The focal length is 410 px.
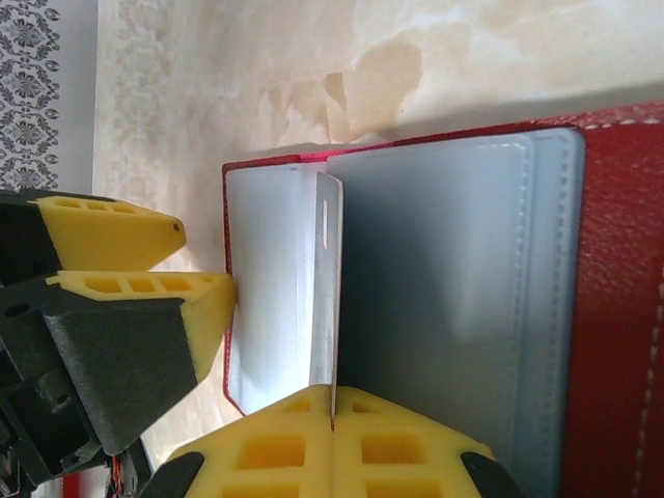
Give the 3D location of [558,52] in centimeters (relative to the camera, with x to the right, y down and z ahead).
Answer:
(4.1, -3.6, 7.2)

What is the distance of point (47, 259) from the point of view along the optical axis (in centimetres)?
17.7

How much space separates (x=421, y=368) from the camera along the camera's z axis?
9.2cm

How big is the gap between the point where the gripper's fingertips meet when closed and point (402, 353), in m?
0.020

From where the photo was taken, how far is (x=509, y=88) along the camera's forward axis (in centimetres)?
8.0

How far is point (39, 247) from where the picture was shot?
0.174 metres

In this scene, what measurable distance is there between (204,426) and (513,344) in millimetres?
192

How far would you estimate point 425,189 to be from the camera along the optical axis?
0.089 metres

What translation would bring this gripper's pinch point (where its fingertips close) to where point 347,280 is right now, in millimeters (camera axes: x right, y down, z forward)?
(3, -28, 19)

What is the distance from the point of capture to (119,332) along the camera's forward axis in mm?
120

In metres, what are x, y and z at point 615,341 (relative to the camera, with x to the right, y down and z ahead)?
(0.044, 0.014, 0.063)

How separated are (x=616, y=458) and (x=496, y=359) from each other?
23 mm

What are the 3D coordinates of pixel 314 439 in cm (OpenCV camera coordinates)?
(-0.3, 3.1, 6.8)

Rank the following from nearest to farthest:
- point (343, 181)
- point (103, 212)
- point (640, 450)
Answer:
1. point (640, 450)
2. point (343, 181)
3. point (103, 212)

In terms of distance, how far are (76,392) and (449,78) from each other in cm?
13.8

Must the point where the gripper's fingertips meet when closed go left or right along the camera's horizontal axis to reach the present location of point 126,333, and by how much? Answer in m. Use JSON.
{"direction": "left", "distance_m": 0.062}

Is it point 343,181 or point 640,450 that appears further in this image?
point 343,181

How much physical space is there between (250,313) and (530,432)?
4.47 inches

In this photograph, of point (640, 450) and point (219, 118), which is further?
point (219, 118)

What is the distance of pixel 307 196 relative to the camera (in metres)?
0.127

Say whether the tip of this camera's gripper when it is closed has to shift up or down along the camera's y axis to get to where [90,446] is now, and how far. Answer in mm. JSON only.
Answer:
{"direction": "down", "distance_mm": 29}

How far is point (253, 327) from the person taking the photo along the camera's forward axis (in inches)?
6.35

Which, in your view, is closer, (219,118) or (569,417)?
(569,417)

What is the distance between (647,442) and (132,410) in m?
0.135

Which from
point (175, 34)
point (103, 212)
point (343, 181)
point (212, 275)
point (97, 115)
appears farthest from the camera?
point (97, 115)

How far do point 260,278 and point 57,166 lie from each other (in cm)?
54.8

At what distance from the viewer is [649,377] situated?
0.060 meters
